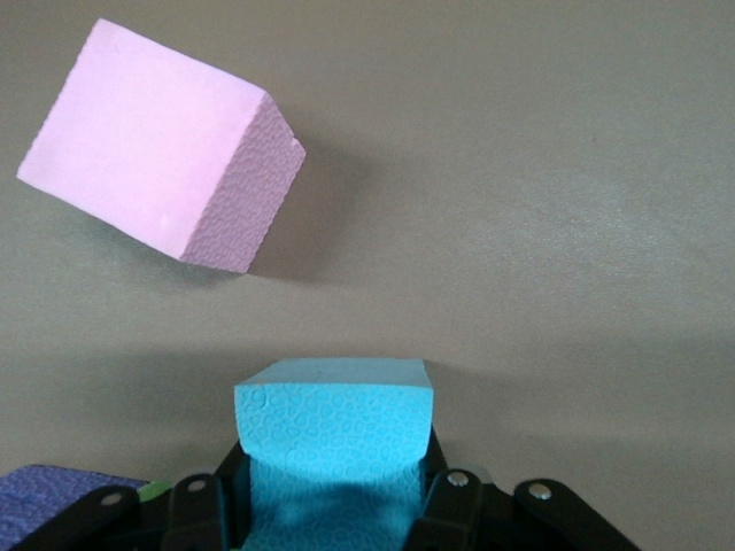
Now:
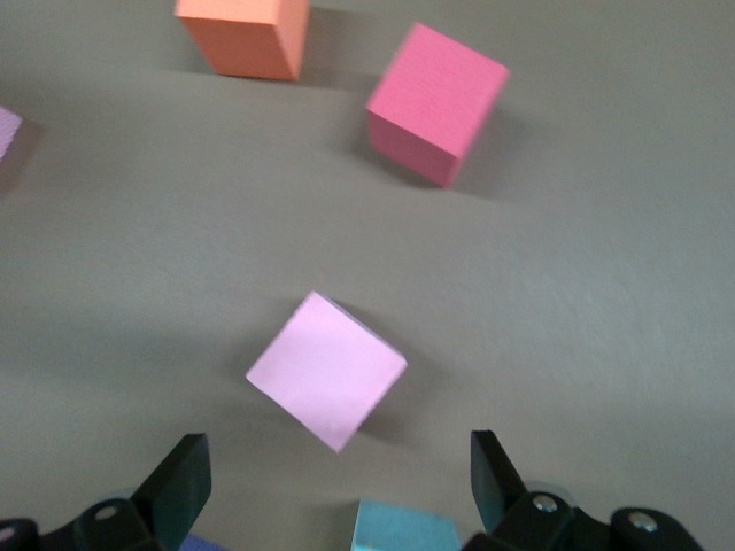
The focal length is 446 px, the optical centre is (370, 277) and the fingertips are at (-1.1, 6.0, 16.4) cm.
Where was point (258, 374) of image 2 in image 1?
[35, 168]
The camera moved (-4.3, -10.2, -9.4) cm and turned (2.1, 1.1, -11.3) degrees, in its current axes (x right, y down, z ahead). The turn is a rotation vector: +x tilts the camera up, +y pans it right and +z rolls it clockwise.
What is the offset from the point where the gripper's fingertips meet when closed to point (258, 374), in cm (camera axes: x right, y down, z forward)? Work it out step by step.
In image 1: (35, 168)
Lens distortion: small
Without the rotation = (35, 168) rotated by (-2.1, -1.1, 11.3) degrees = (52, 119)
Parallax in y = 119 - 374 = -255 px
Pixels from centre = 119 - 277 = -158 px
Depth = (focal length × move down - pixels from centre × move ahead) / parallax = (446 × (-10.2) - (-158) × (-9.4)) / (-255) = (-4549.2 - 1485.2) / (-255) = -6034.4 / (-255) = 23.7 cm
Right of the camera = (x - centre x) × depth / focal length = (258 - 370) × 23.7 / 446 = -6.0 cm
Down from the camera = (y - centre y) × depth / focal length = (374 - 277) × 23.7 / 446 = 5.2 cm
Offset = (right, down, depth) - fingertips = (-6.0, 5.2, 23.7) - (-1.1, 6.0, 16.4) = (-4.9, -0.8, 7.3) cm
Is that point where the fingertips would close? no
